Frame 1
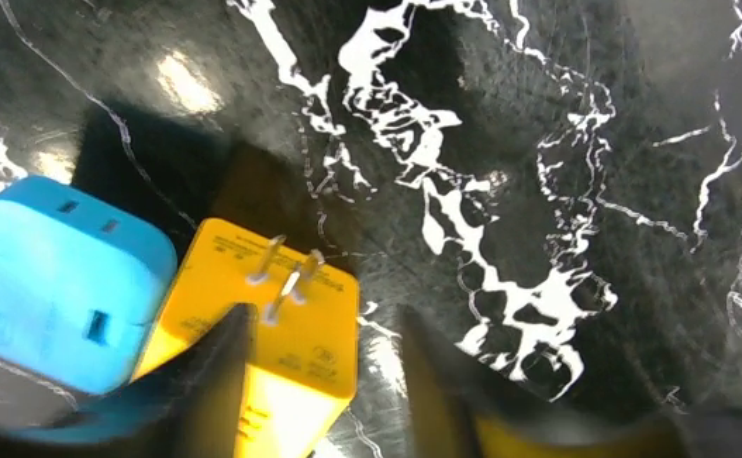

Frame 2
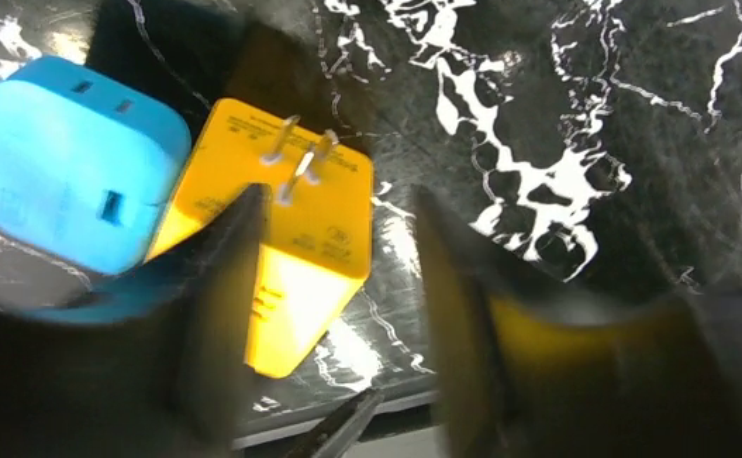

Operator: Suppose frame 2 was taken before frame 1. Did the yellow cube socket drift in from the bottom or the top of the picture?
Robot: the top
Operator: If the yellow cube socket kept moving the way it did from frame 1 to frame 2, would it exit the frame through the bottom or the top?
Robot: the top
